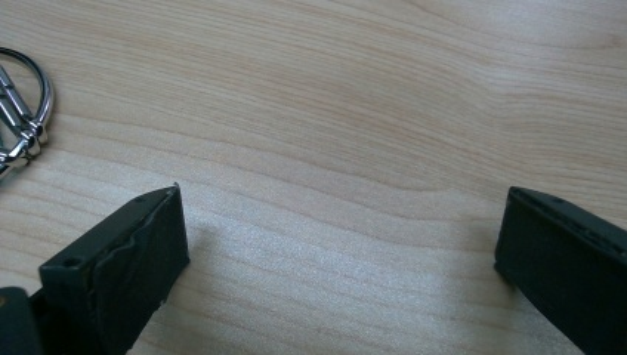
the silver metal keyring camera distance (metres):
0.110
